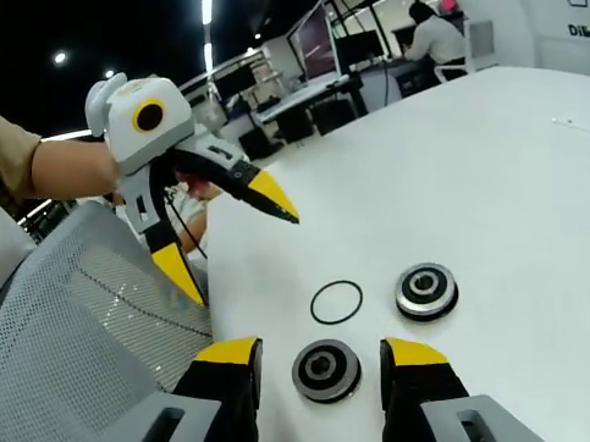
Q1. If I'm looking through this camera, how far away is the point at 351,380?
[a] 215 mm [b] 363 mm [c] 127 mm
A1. c

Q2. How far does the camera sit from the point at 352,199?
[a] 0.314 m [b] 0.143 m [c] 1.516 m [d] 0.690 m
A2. a

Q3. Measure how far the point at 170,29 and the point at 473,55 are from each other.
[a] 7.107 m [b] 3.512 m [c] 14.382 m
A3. b

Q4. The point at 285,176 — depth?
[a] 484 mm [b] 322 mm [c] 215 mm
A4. a

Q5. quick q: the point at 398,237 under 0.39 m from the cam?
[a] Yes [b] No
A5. a

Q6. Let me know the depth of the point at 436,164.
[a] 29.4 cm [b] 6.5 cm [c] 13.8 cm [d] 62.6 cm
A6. a

